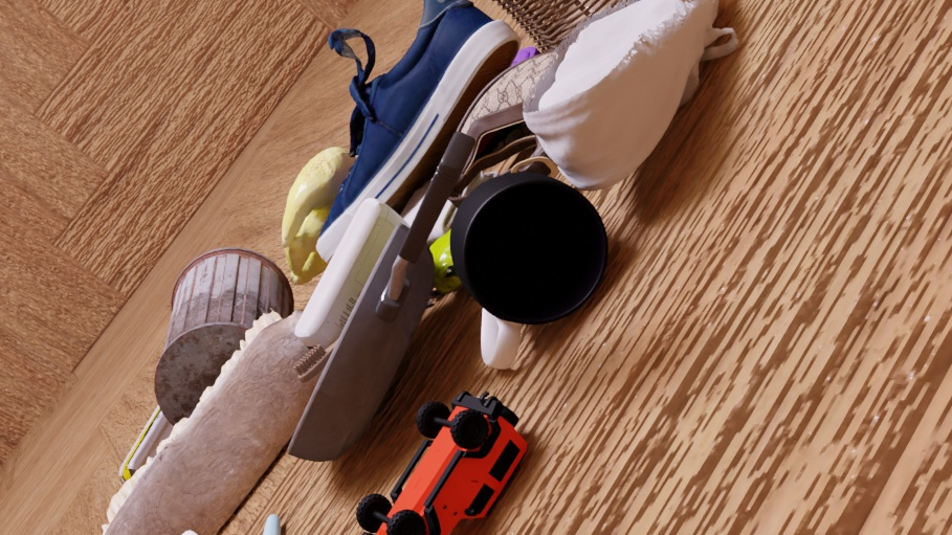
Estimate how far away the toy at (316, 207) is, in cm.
102.2
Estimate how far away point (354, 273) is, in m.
0.785
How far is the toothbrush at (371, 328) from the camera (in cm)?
77.8
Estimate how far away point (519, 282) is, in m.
0.542
